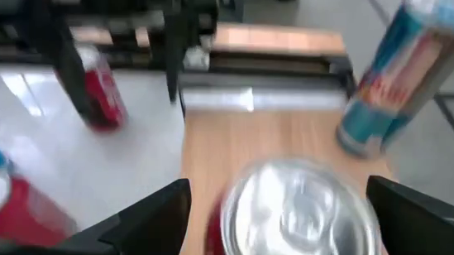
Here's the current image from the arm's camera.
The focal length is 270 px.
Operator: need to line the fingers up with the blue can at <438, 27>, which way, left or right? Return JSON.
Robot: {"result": "right"}
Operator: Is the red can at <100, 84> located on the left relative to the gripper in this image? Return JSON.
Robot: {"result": true}
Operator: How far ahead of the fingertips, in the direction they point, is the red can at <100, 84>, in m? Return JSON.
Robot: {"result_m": 0.274}
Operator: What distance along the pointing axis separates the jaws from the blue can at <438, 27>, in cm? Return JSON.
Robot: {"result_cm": 8.4}
